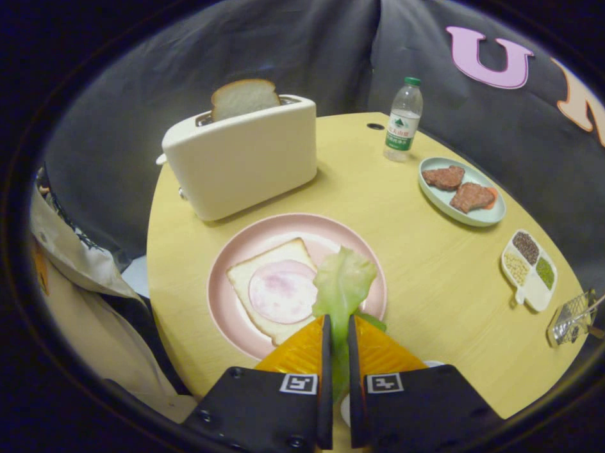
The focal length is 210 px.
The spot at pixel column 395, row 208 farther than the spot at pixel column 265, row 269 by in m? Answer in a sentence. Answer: The spot at pixel column 395, row 208 sits 0.090m further back.
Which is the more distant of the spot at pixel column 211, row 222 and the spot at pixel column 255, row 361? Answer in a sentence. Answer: The spot at pixel column 211, row 222 is deeper.
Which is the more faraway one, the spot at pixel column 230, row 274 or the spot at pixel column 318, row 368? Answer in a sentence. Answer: The spot at pixel column 230, row 274 is the more distant one.
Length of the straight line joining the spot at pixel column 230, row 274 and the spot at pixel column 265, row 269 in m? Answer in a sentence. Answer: That's roughly 0.044m.
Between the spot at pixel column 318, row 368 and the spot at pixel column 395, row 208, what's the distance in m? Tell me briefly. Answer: Around 0.305m, point to point.
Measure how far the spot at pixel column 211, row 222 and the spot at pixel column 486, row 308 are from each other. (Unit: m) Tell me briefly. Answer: Just about 0.447m.
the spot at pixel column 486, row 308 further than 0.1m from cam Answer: yes
